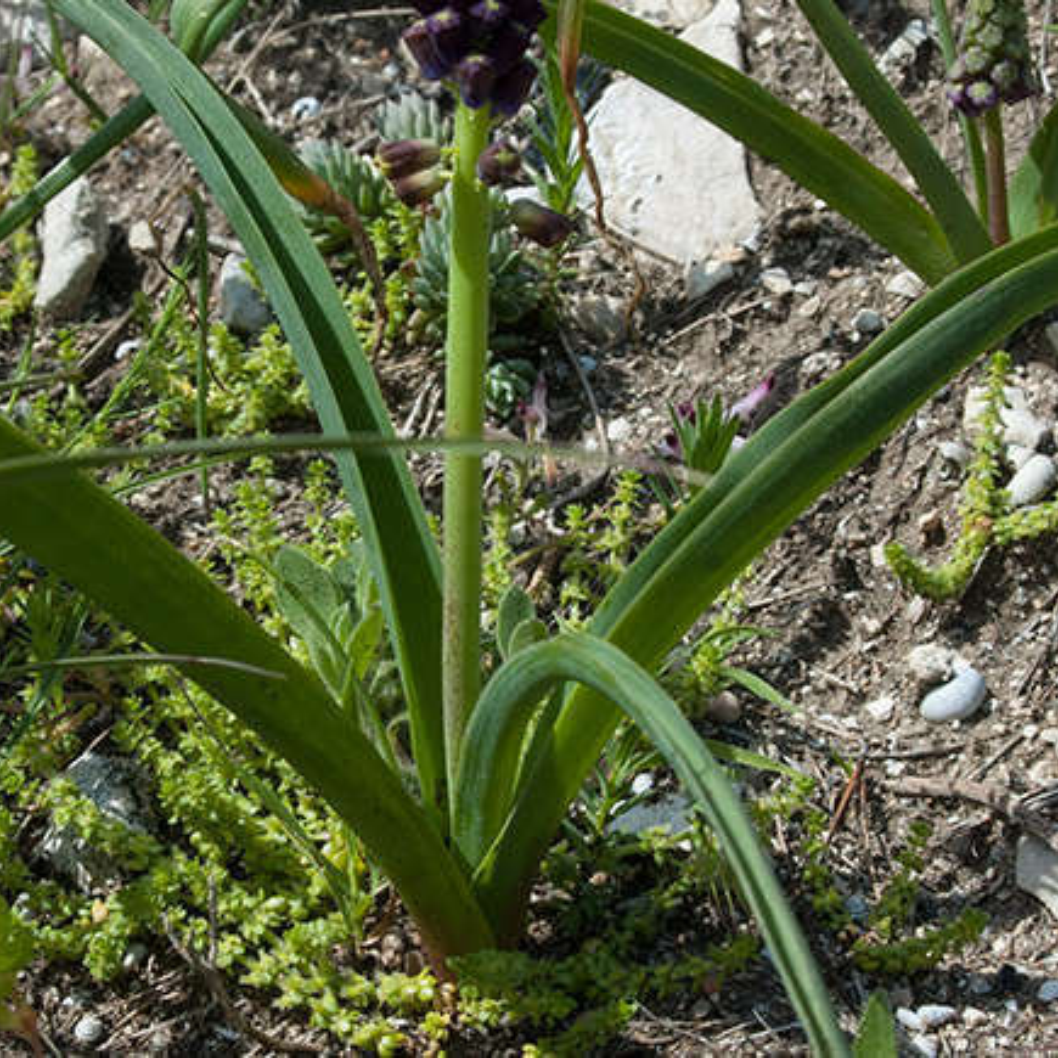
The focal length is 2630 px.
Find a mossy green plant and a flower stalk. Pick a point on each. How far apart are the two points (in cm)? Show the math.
Mossy green plant: pixel (993, 504), depth ≈ 57.2 cm
Flower stalk: pixel (465, 429), depth ≈ 46.3 cm
Offset across the image ≈ 11.5 cm
Depth offset = 57.2 − 46.3 = 10.9 cm
Distance = √(offset across the image² + depth offset²) = √(11.5² + 10.9²) = 15.8 cm
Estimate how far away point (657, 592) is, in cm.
44.1
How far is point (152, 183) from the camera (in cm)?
70.2
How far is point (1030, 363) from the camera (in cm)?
60.9
